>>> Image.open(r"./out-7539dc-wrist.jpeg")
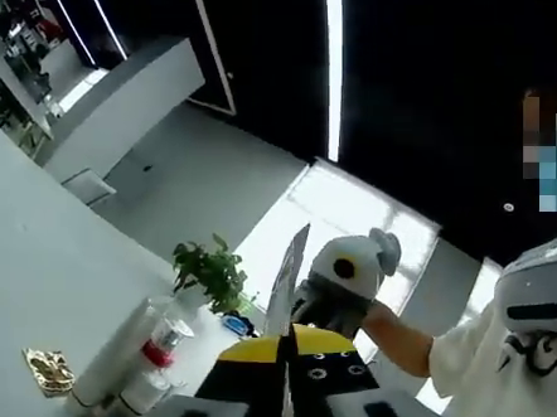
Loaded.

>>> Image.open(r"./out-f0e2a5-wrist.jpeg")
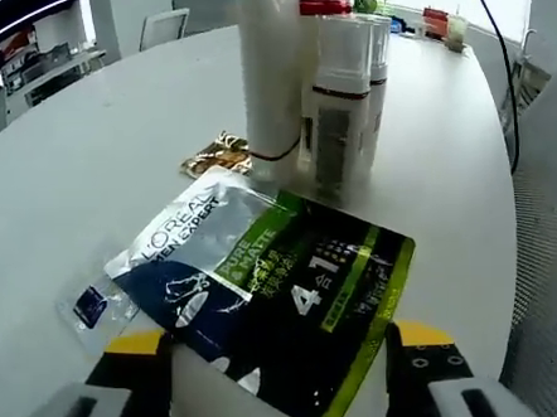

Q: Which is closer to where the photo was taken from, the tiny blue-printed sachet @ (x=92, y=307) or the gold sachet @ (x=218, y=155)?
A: The tiny blue-printed sachet.
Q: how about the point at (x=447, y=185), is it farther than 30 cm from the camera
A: No.
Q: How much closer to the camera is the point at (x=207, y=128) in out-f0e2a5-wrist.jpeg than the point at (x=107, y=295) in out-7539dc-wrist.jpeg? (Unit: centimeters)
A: 23 cm.
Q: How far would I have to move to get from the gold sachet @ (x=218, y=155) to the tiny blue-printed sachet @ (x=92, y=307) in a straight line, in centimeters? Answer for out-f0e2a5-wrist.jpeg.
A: 16 cm.
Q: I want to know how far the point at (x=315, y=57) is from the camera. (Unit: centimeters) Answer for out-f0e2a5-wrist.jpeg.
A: 13 cm.
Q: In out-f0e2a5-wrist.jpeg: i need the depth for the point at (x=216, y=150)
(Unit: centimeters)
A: 23 cm.
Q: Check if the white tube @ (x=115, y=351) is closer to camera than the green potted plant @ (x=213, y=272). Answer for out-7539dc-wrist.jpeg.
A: Yes.
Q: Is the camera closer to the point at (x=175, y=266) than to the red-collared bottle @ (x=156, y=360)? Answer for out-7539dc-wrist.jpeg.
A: No.
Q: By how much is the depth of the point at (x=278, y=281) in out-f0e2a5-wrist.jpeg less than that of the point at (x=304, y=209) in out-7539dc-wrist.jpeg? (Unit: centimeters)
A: 277 cm.
